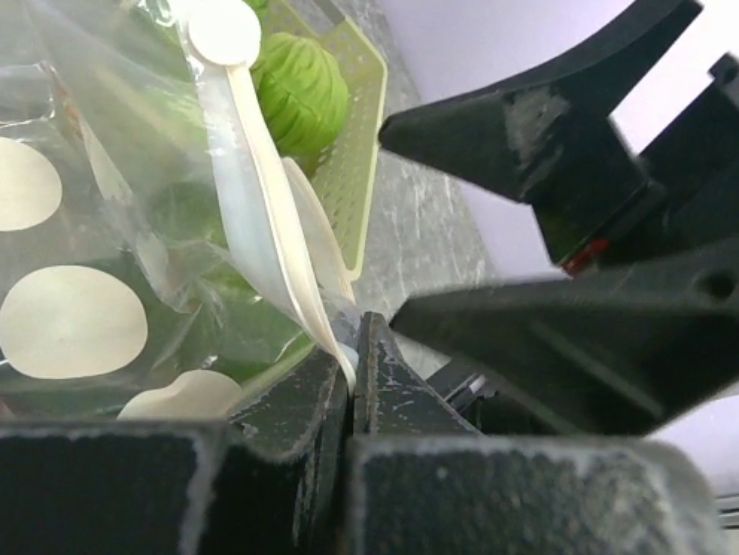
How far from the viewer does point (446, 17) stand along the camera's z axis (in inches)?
33.80

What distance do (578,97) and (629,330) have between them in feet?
0.320

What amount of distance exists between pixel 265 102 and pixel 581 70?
0.289 m

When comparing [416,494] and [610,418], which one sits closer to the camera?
[416,494]

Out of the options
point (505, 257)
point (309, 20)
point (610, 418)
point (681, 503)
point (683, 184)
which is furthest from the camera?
point (505, 257)

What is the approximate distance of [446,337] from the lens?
15.7 centimetres

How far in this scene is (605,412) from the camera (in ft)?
0.566

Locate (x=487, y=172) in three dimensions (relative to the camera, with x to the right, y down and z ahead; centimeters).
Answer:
(4.8, -4.2, 23.1)

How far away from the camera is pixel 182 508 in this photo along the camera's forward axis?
0.034 meters

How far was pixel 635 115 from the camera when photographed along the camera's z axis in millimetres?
749

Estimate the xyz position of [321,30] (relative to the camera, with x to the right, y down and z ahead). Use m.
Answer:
(-0.046, -0.237, 0.550)

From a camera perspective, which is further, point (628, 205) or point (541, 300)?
point (628, 205)

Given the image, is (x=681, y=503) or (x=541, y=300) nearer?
(x=681, y=503)

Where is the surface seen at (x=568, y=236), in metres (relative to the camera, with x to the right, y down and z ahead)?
(0.078, -0.016, 0.226)

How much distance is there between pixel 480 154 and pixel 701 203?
3.16 inches

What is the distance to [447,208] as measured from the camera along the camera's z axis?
77.9 centimetres

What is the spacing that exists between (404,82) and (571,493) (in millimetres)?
839

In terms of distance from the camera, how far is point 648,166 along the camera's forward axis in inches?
8.18

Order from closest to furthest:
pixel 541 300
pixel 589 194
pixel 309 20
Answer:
pixel 541 300 → pixel 589 194 → pixel 309 20

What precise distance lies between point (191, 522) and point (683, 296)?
0.135 metres

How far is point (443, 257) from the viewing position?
28.10 inches

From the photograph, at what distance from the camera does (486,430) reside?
23.05 inches
